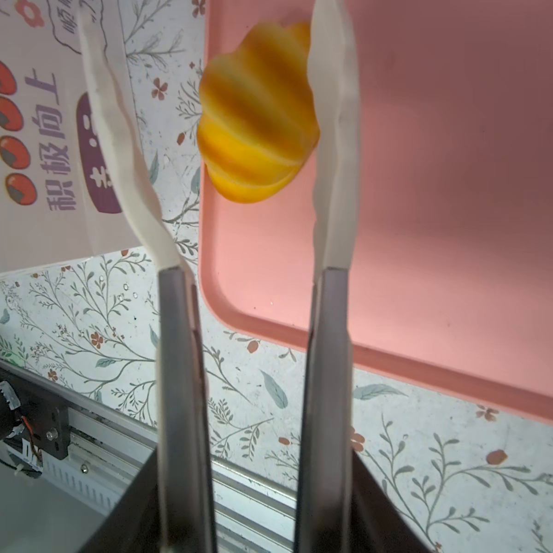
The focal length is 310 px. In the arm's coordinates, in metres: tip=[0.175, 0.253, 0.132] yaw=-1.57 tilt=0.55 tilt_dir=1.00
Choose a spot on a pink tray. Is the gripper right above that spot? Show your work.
Pink tray: pixel (526, 271)
Spot straight below the gripper: (335, 323)
Offset right in the image ≈ 0.090 m
Offset up in the image ≈ 0.039 m
Image right, in the arm's axes = (cos(yaw), sin(yaw)) = (cos(-1.57), sin(-1.57)) = (0.001, -1.000)
Image up, in the arm's axes = (-sin(yaw), cos(yaw)) = (1.000, 0.001)
Move = offset right × image right + offset up × image up = 0.090 × (0.001, -1.000) + 0.039 × (1.000, 0.001) = (0.039, -0.090) m
New position = tip + move = (0.175, 0.253) + (0.039, -0.090) = (0.214, 0.163) m
Distance to move = √(0.039² + (-0.090)²) = 0.098 m
Lined up (within 0.02 m)? 0.098 ≥ 0.02, so no
